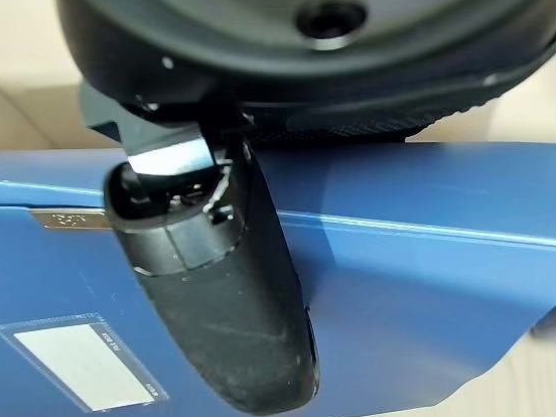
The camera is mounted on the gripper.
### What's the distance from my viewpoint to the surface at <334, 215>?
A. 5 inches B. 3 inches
B.

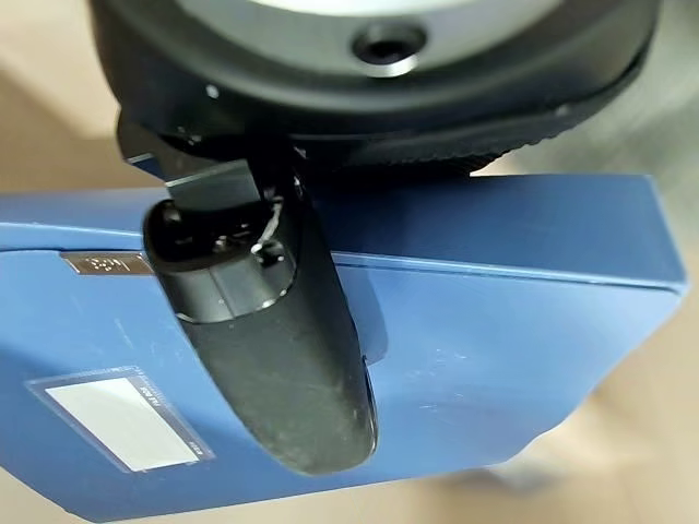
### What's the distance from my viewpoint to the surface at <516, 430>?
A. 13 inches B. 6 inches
B.

